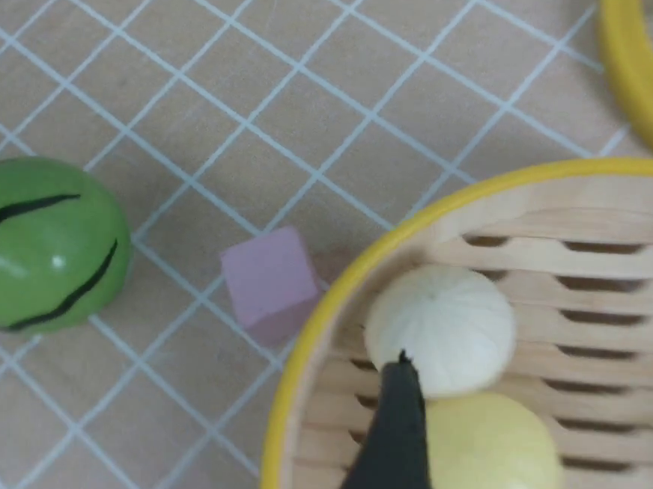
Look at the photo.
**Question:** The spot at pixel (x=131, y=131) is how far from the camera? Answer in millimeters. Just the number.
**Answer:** 344

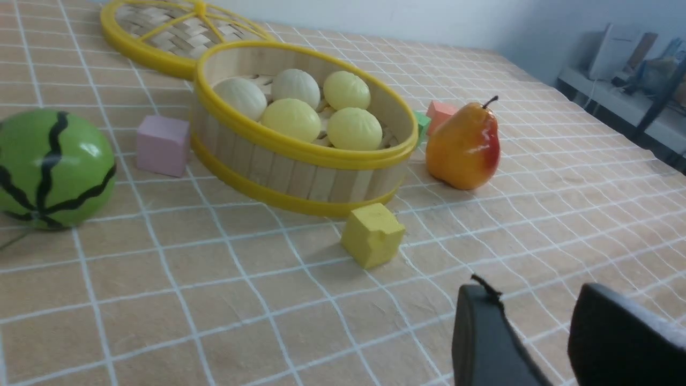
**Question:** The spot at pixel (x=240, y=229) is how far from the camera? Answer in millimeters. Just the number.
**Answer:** 383

